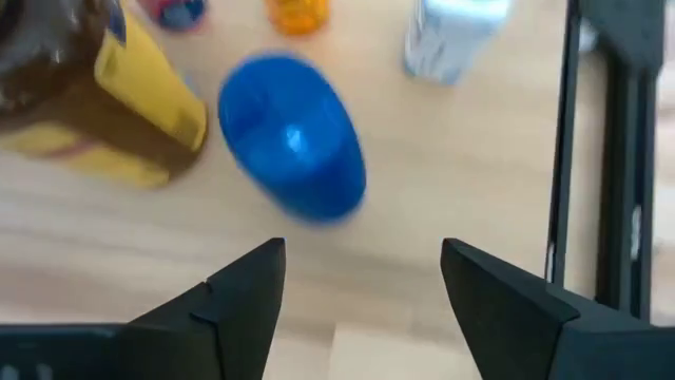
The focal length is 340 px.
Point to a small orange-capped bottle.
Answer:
[296, 12]

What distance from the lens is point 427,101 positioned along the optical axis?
0.206m

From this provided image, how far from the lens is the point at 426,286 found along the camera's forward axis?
23.2cm

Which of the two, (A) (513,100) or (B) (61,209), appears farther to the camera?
(B) (61,209)

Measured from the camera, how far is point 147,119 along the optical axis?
0.454ft

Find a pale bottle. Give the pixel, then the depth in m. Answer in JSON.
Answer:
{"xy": [449, 33], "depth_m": 0.162}

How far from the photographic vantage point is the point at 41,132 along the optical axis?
0.108 m

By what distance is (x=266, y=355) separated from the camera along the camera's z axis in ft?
0.288

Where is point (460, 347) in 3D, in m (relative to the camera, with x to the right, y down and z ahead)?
(0.084, 0.104, 0.226)

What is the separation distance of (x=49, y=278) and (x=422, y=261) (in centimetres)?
24.8

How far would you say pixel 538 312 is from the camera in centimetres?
6.3

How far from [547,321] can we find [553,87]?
19.6 centimetres

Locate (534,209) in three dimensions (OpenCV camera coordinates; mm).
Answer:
(115, 10, 195)

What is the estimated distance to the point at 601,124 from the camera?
0.249m

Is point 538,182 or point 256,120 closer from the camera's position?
point 256,120

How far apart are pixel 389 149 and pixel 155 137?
0.402ft

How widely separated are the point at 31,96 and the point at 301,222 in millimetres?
127

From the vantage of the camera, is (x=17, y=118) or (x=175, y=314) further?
(x=17, y=118)

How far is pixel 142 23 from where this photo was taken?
0.694ft

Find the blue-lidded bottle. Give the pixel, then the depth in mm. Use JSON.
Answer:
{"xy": [292, 138], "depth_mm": 106}
